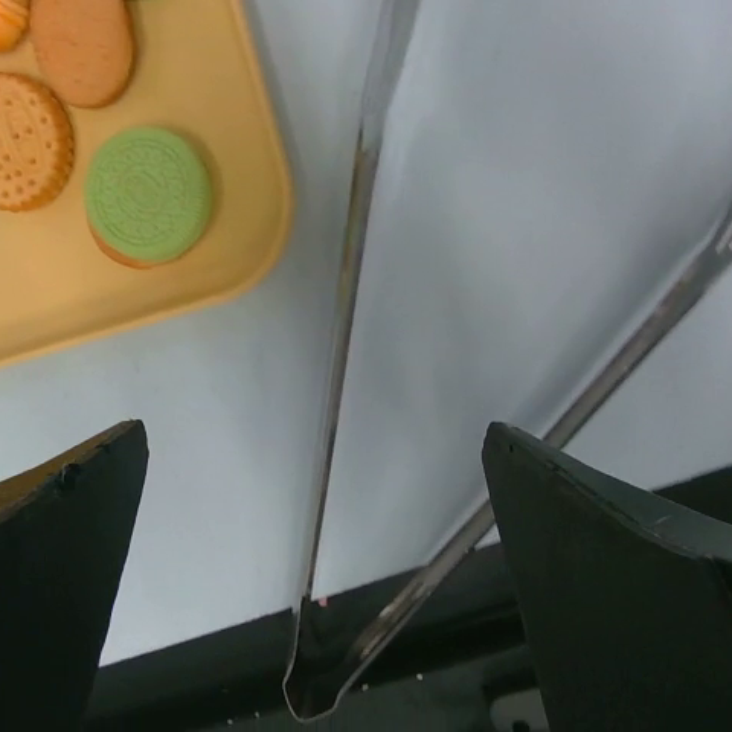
Q1. is the orange cookie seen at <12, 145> right of your jaws?
A1. No.

Q2. Should the gripper translate right or left in the image frame to increase separation from the yellow tray seen at <23, 288>?
A2. right

Q3. On the screen, to get to the orange cookie, which vertical direction does the yellow tray seen at <23, 288> need to take?
A3. up

